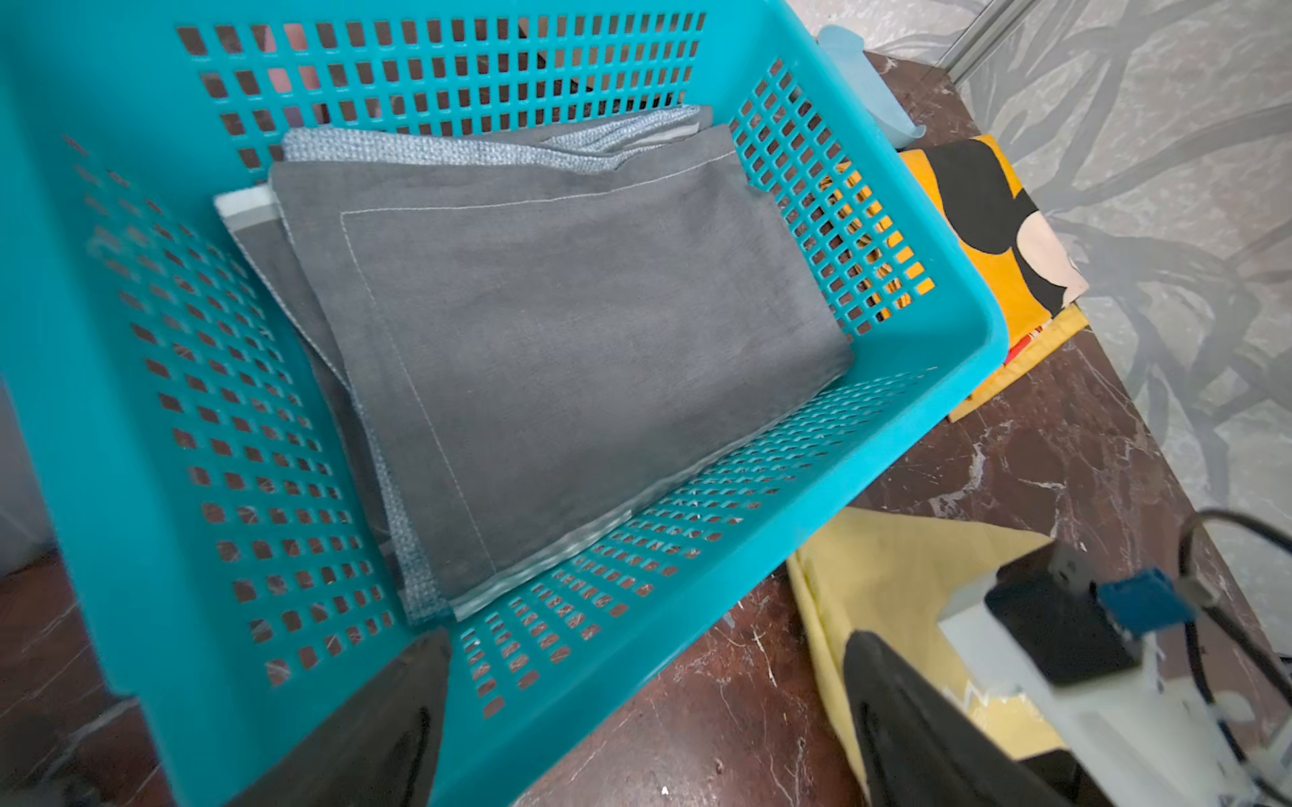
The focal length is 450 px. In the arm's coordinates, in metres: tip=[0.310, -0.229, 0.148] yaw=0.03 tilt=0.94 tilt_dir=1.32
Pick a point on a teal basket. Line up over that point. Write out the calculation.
Teal basket: at (244, 617)
Spot straight below the gripper: (601, 647)
Error right in the image ≈ -0.090 m
Error up in the image ≈ 0.008 m
Image right, in the arm's axes = (cos(yaw), sin(yaw)) = (cos(0.03), sin(0.03)) = (1.000, 0.030)
Image up, in the arm's axes = (-sin(yaw), cos(yaw)) = (-0.030, 1.000)
Move = error right × image right + error up × image up = -0.090 × (1.000, 0.030) + 0.008 × (-0.030, 1.000) = (-0.090, 0.005) m
New position = tip + move = (0.310, -0.229) + (-0.090, 0.005) = (0.220, -0.224) m
Length of the move = √((-0.090)² + 0.005²) = 0.090 m
Lined up to begin with (within 0.02 m)? 0.090 ≥ 0.02, so no
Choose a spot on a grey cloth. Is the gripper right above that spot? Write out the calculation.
Grey cloth: at (581, 329)
Spot straight below the gripper: (601, 647)
Error right in the image ≈ 0.003 m
Error up in the image ≈ 0.138 m
Image right, in the arm's axes = (cos(yaw), sin(yaw)) = (cos(0.03), sin(0.03)) = (1.000, 0.030)
Image up, in the arm's axes = (-sin(yaw), cos(yaw)) = (-0.030, 1.000)
Move = error right × image right + error up × image up = 0.003 × (1.000, 0.030) + 0.138 × (-0.030, 1.000) = (-0.001, 0.138) m
New position = tip + move = (0.310, -0.229) + (-0.001, 0.138) = (0.309, -0.091) m
Length of the move = √((-0.001)² + 0.138²) = 0.138 m
Lined up (within 0.02 m)? 0.138 ≥ 0.02, so no
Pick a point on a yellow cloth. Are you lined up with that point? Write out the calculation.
Yellow cloth: at (877, 573)
Spot straight below the gripper: (601, 647)
Error right in the image ≈ 0.206 m
Error up in the image ≈ 0.030 m
Image right, in the arm's axes = (cos(yaw), sin(yaw)) = (cos(0.03), sin(0.03)) = (1.000, 0.030)
Image up, in the arm's axes = (-sin(yaw), cos(yaw)) = (-0.030, 1.000)
Move = error right × image right + error up × image up = 0.206 × (1.000, 0.030) + 0.030 × (-0.030, 1.000) = (0.205, 0.036) m
New position = tip + move = (0.310, -0.229) + (0.205, 0.036) = (0.515, -0.193) m
Length of the move = √(0.205² + 0.036²) = 0.208 m
Lined up (within 0.02 m)? 0.208 ≥ 0.02, so no
